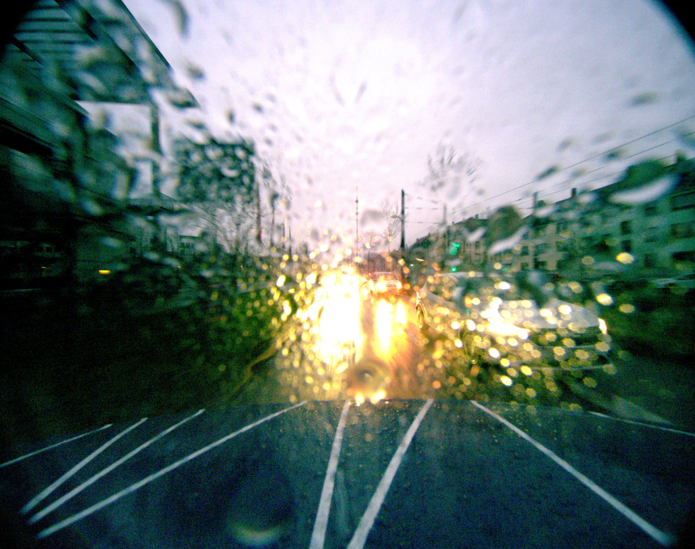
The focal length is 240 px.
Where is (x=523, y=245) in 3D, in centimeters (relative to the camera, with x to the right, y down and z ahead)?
(3455, -633, 4829)

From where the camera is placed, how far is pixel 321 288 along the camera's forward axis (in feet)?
83.5

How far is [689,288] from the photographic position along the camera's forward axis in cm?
1932

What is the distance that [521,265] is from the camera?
48.8 metres

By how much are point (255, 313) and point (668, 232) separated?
44318 millimetres

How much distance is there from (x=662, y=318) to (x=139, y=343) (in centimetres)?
1353

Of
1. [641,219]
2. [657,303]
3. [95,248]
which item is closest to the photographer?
[657,303]

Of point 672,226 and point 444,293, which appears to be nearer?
point 444,293

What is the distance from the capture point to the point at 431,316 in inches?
220

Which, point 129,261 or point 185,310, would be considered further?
point 129,261

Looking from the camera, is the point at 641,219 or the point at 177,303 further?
the point at 641,219

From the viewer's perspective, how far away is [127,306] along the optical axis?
12.1m

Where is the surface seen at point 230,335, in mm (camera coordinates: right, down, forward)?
(-2866, 1399, 5908)

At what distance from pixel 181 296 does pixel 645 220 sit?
5026cm

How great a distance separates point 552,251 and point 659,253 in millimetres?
13722

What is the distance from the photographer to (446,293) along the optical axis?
5.93 meters

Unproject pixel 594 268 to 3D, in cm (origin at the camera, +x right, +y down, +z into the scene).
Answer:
(3563, -126, 3535)

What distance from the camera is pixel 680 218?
1053 inches

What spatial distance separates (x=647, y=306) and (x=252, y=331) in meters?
14.3

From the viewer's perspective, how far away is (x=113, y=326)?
7.83 m

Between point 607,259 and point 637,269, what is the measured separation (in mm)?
3865

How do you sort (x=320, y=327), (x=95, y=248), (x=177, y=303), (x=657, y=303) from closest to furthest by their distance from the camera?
1. (x=320, y=327)
2. (x=657, y=303)
3. (x=177, y=303)
4. (x=95, y=248)

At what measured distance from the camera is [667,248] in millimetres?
27785
